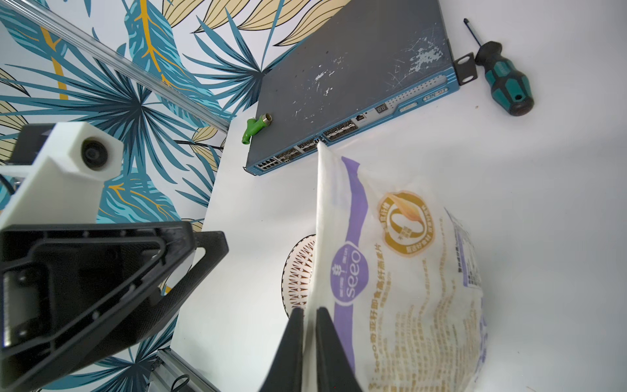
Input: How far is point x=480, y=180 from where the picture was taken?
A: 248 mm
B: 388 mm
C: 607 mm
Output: A: 248 mm
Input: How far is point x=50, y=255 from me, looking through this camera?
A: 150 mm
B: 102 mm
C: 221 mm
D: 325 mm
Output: B: 102 mm
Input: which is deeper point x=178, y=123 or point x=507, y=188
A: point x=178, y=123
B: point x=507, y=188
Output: A: point x=178, y=123
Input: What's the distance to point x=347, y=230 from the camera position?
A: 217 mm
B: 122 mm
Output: B: 122 mm
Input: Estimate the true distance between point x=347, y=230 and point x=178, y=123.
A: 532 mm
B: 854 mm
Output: B: 854 mm
